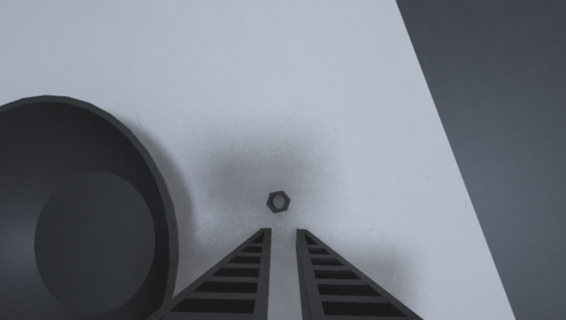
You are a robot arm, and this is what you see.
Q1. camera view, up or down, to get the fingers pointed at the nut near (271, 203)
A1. up

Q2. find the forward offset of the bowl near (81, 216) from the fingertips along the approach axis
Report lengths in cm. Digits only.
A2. 2.5

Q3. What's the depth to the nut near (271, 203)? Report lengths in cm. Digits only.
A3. 16.2

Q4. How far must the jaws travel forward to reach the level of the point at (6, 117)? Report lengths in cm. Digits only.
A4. 1.0

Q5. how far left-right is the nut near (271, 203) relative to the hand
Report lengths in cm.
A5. 0.6 to the left

